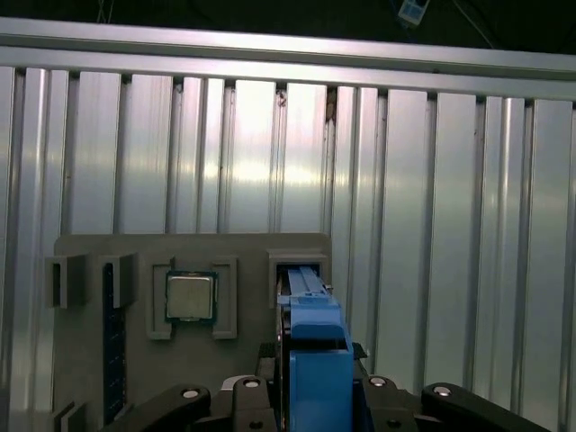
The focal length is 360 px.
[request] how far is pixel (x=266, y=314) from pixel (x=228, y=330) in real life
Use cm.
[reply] 3.0
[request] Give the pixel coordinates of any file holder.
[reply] File holder not found
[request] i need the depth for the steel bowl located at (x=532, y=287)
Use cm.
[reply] Not in view
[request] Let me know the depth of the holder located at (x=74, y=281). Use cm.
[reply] 25.4
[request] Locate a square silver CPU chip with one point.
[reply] (x=190, y=298)
